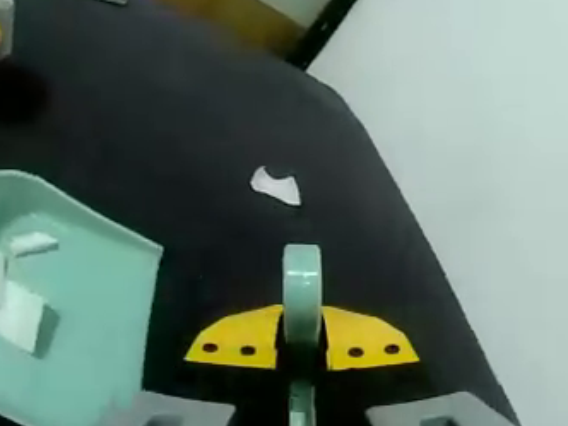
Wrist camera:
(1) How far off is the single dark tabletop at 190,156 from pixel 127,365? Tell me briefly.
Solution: Straight line: 213 mm.
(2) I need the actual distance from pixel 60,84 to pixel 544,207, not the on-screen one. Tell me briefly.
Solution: I get 574 mm.
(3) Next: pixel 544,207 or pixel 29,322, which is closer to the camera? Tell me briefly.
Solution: It's pixel 29,322.
